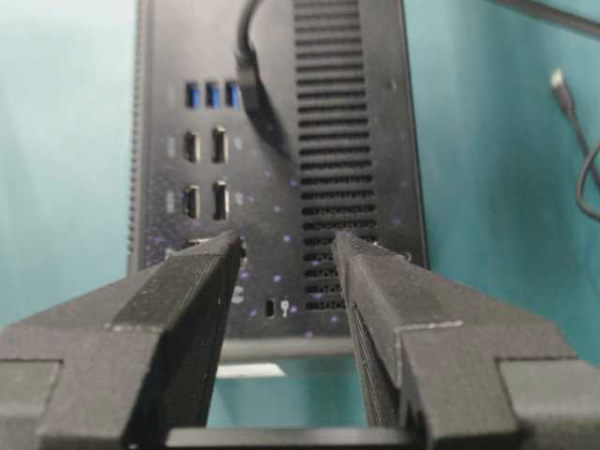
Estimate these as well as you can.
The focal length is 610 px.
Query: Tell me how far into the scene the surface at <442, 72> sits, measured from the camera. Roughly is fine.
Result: I'd say 429mm.
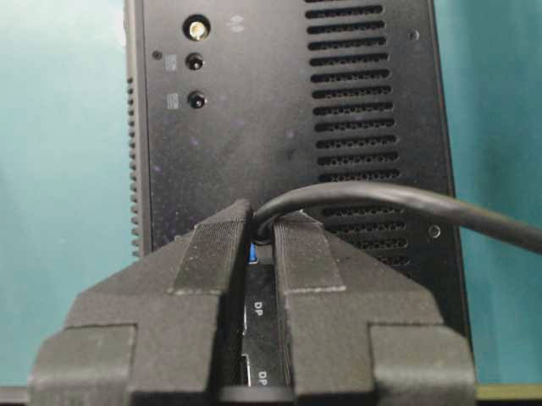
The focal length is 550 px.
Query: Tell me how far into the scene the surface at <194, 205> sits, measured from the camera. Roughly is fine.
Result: I'd say 185mm.
